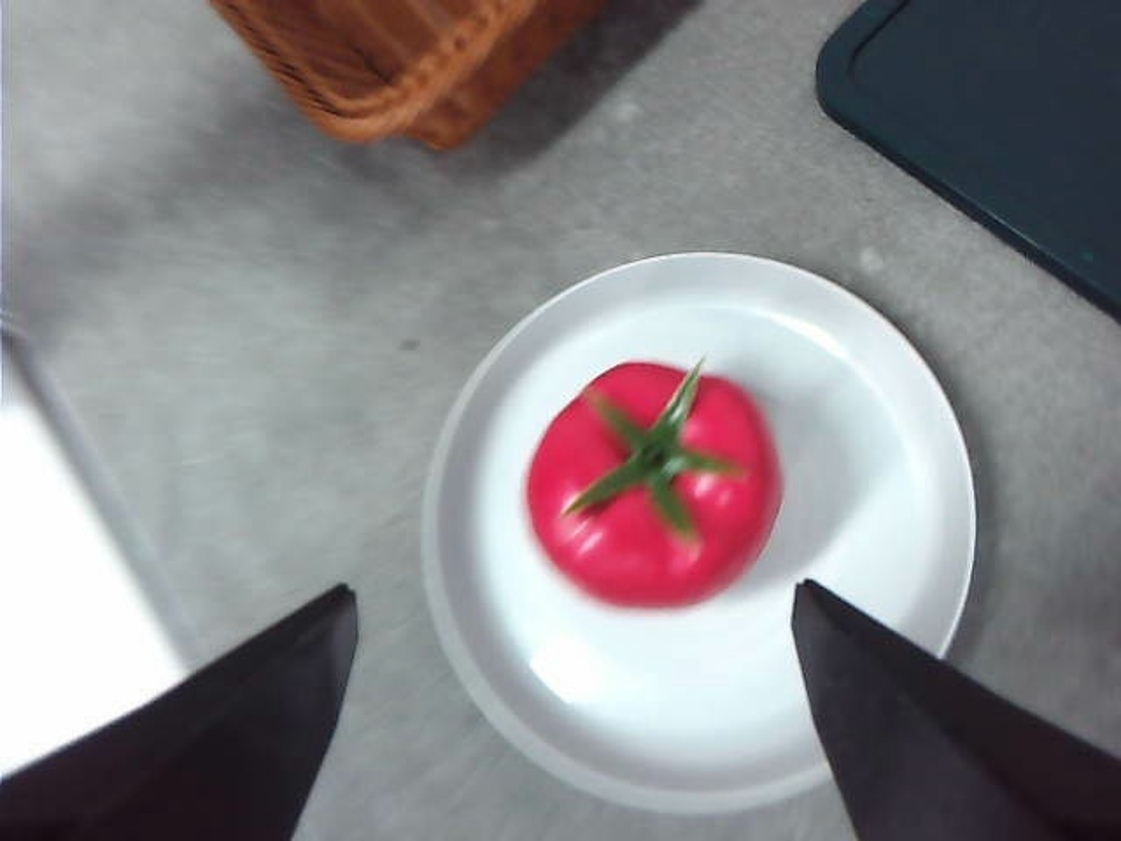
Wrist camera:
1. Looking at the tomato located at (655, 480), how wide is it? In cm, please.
Roughly 8 cm.
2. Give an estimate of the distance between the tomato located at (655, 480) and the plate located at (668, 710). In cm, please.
Roughly 9 cm.
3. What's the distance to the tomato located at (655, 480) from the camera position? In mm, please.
Roughly 234 mm.
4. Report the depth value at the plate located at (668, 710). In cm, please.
Roughly 27 cm.
